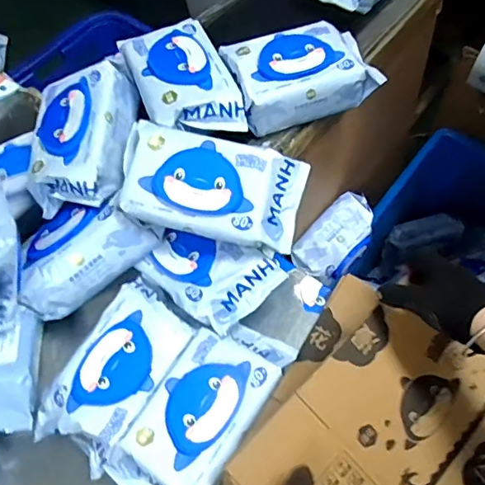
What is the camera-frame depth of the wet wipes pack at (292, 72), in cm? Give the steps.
Edge pixels: (247, 121), (387, 78)
Real size across the view ≈ 19.0 cm
Size in the image = sqrt((387 - 247)^2 + (121 - 78)^2) = 146 px
Focal length ≈ 510 px
Distance = focal length * real size / size in the image = 510 * 19.0 / 146 = 66.4 cm
